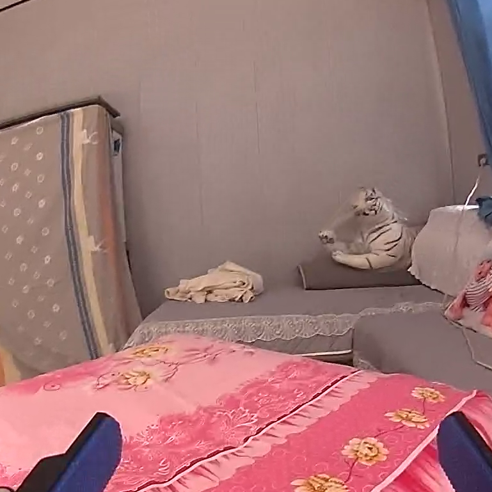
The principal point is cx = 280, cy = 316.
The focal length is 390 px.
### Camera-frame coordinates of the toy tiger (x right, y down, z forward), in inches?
[21.0, -16.2, 92.4]

